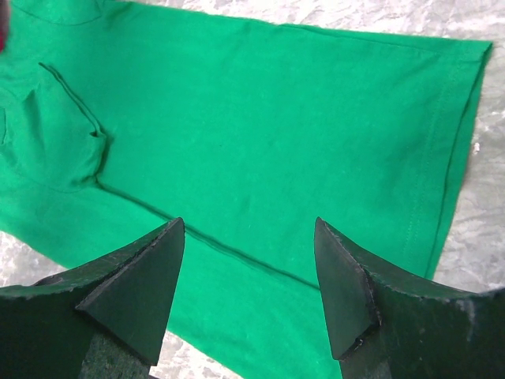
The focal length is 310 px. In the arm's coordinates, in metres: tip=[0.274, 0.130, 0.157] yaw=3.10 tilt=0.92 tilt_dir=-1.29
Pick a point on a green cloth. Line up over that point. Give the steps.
Green cloth: at (146, 114)
Going straight down, the gripper lands at: (318, 205)
Gap right in the image: about -0.197 m
Gap up in the image: about 0.100 m
Image right, in the arm's axes = (cos(yaw), sin(yaw)) = (cos(3.10), sin(3.10)) = (-0.999, 0.042)
Image up, in the arm's axes = (-sin(yaw), cos(yaw)) = (-0.042, -0.999)
Move = gap right * image right + gap up * image up = -0.197 * (-0.999, 0.042) + 0.100 * (-0.042, -0.999) = (0.193, -0.108) m
Target = tip + move = (0.274, 0.130) + (0.193, -0.108) = (0.467, 0.022) m
Distance to move = sqrt(0.193^2 + (-0.108)^2) = 0.221 m
Lined up to begin with (within 0.02 m)? 0.221 >= 0.02, so no
